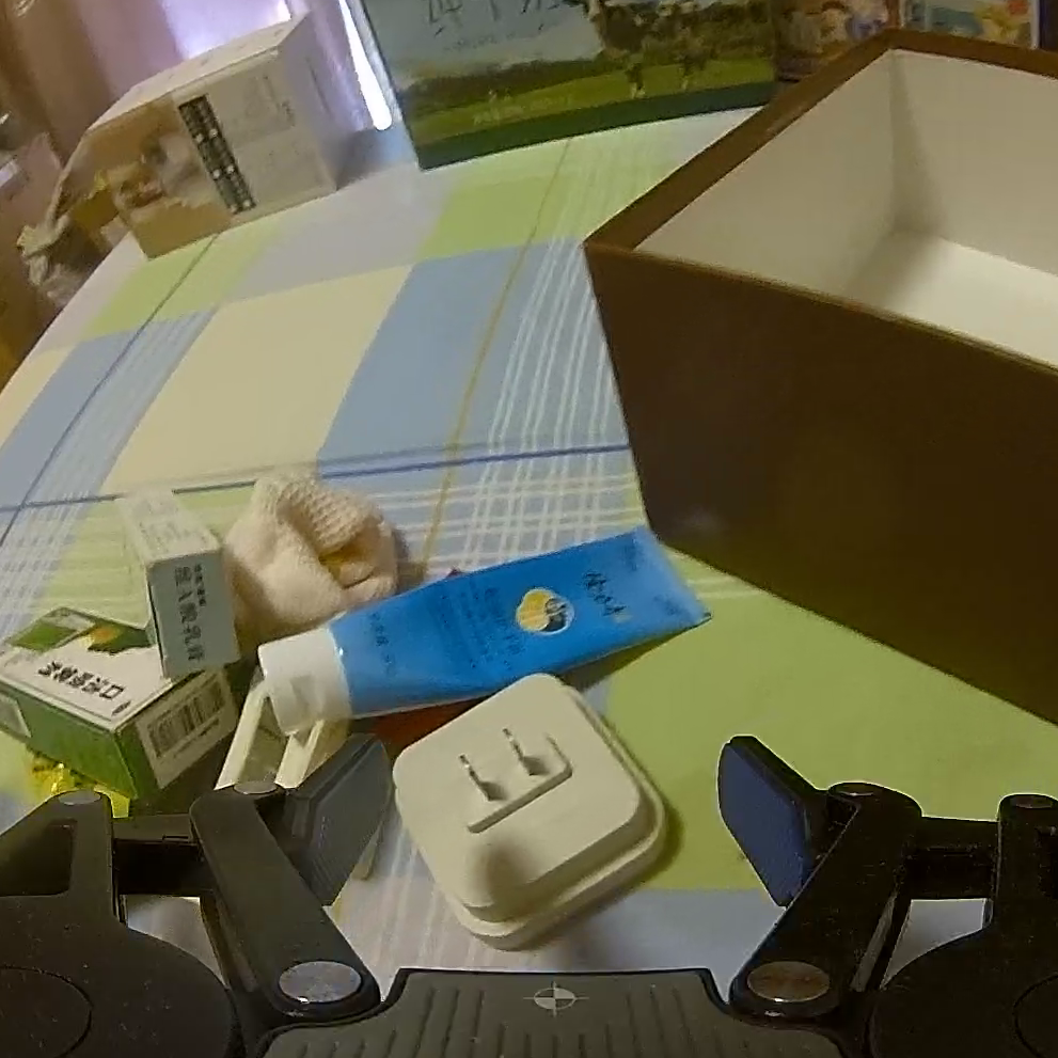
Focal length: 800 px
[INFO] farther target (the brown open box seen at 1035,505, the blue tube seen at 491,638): the blue tube
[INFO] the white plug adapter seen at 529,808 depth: 20 centimetres
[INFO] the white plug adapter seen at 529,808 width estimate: 6 centimetres
